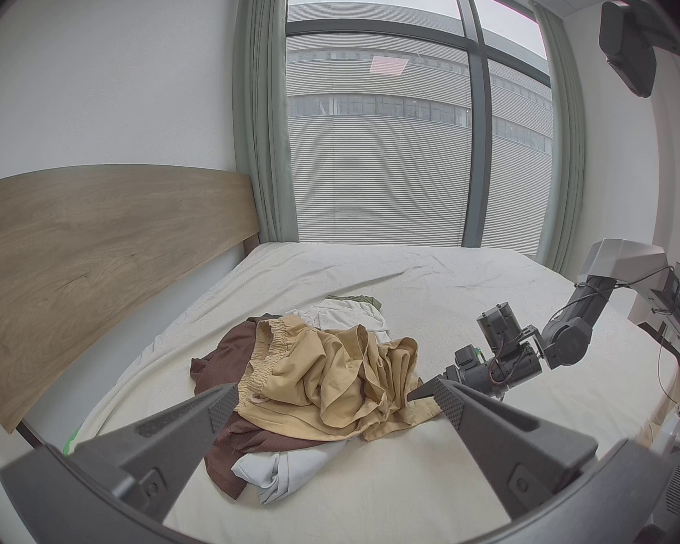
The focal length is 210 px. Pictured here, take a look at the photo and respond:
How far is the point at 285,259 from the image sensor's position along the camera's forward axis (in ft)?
3.500

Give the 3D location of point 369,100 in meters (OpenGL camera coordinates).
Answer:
(0.210, 1.190, -1.222)

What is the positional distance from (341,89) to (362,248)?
1132 millimetres

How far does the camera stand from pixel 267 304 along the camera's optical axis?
2.137ft

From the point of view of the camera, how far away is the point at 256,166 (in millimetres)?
1199

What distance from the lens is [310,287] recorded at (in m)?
0.772

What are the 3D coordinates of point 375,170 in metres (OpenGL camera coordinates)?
(0.253, 0.719, -1.396)

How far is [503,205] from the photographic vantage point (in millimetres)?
1382

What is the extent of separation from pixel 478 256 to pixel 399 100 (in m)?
1.196

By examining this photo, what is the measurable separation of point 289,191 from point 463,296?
114.5cm

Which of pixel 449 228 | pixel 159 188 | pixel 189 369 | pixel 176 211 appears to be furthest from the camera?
pixel 449 228

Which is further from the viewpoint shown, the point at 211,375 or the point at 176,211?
the point at 176,211

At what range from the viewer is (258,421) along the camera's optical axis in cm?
25.3

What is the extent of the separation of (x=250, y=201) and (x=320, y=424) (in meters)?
1.313

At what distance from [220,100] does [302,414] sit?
4.860ft

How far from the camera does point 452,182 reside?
1.430 meters

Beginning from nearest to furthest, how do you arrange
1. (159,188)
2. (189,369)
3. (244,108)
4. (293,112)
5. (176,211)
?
(189,369)
(159,188)
(176,211)
(244,108)
(293,112)

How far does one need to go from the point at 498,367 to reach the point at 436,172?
152.7 centimetres

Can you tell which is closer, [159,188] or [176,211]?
[159,188]

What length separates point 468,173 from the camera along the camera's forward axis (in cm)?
140.5

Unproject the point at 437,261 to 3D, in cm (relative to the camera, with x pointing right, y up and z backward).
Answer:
(53.4, 5.8, -109.3)

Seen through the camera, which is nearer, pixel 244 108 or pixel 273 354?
pixel 273 354

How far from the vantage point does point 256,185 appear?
1.252 meters
